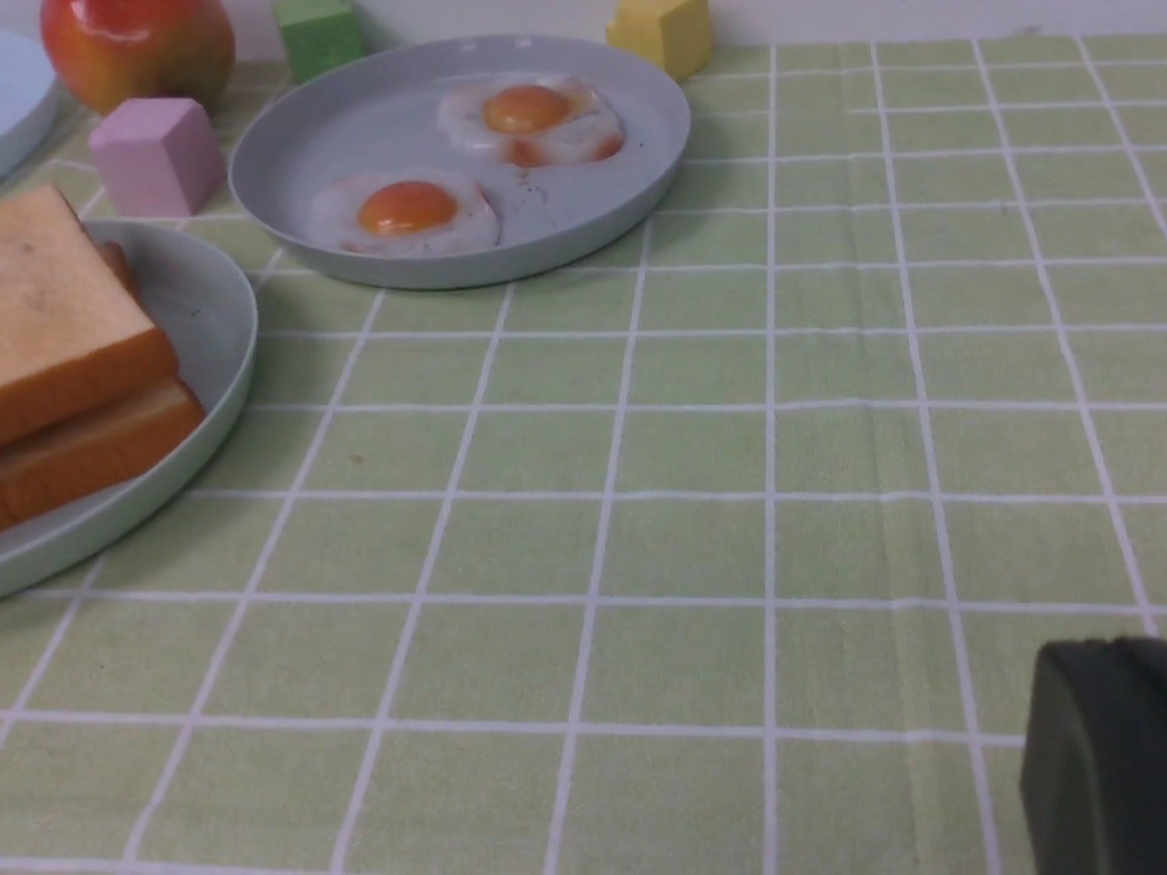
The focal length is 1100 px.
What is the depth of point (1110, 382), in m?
0.349
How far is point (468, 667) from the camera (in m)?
0.285
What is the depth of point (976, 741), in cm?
26.0
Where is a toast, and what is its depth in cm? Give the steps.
Location: (96, 451)
Edge pixels: (13, 445), (42, 515)
Span in the image = √((42 − 13)² + (515 − 445)²) = 76 px
True span ≈ 2.2 cm
Depth = focal length × true span ÷ span in the image = 1100 × 2.2 ÷ 76 = 31.8 cm
